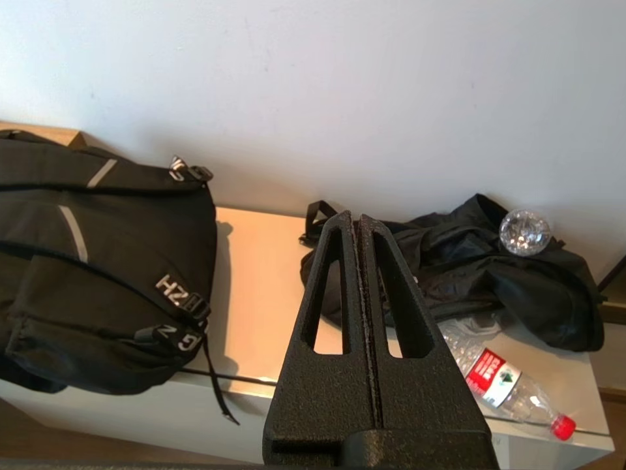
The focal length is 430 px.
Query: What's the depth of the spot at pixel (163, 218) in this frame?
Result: 583 mm
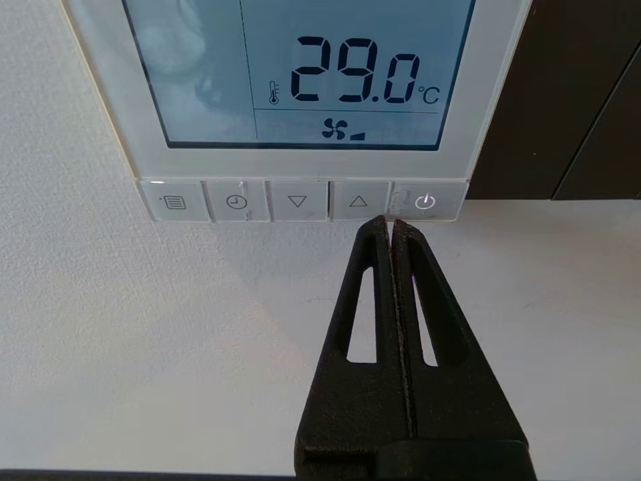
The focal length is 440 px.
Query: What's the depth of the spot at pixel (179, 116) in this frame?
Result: 91 mm
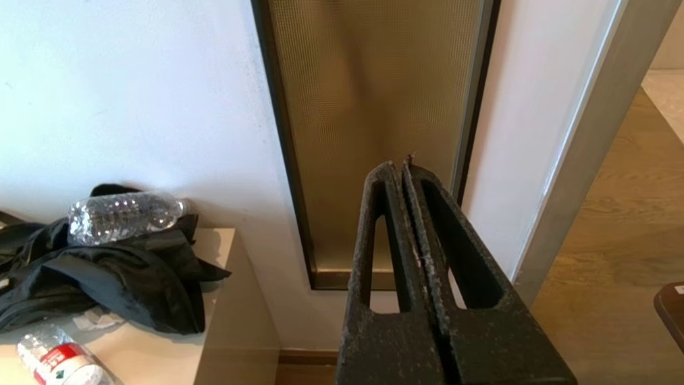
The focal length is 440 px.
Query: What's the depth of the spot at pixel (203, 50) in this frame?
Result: 548 mm
